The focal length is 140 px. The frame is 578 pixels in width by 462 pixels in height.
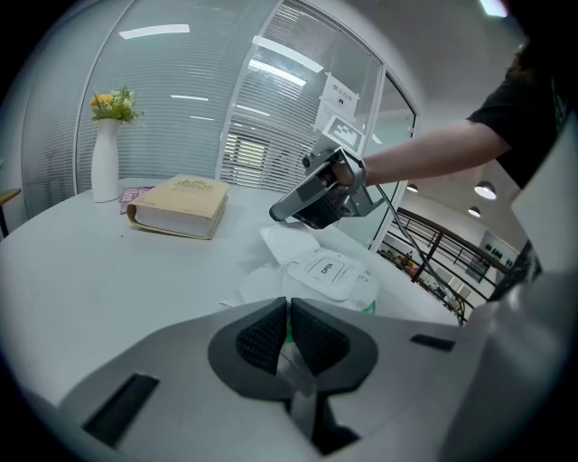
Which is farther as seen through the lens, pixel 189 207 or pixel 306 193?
pixel 189 207

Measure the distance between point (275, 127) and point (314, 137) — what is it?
0.963 ft

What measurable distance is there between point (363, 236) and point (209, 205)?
7.257 ft

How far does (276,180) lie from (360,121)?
0.97m

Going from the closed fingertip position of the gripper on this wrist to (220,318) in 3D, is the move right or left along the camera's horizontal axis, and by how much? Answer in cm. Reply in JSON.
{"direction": "left", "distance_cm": 4.7}

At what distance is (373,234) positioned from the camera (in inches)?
73.63

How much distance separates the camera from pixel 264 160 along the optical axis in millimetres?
805

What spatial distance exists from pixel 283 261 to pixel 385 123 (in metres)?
2.03

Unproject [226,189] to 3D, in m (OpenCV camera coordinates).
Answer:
(-0.162, -0.107, 0.325)

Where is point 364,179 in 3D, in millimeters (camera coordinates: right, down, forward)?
(108, -75, 174)

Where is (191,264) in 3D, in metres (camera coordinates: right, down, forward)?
(-0.131, 0.045, 0.158)

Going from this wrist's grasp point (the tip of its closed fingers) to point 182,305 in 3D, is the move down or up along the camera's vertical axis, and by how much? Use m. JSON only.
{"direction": "down", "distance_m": 0.021}

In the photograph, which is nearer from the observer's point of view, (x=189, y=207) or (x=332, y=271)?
(x=332, y=271)

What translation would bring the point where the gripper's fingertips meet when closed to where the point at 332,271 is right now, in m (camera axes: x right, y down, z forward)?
(0.043, -0.007, 0.041)

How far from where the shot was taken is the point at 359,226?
2.04m

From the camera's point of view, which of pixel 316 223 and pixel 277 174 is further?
pixel 277 174

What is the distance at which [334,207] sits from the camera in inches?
8.87

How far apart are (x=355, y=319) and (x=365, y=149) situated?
1.46 meters

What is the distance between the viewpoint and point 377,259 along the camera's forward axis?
325 mm

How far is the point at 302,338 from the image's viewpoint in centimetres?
8.4

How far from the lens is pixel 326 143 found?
17.5 centimetres

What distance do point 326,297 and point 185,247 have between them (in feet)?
0.69

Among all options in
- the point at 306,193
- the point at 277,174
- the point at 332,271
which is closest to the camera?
the point at 332,271

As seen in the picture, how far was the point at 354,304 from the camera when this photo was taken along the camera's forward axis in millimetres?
122

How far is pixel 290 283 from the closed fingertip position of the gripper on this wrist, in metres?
0.03

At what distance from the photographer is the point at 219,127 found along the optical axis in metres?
0.61

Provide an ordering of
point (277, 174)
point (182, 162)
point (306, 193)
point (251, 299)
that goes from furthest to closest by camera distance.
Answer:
point (277, 174)
point (182, 162)
point (306, 193)
point (251, 299)
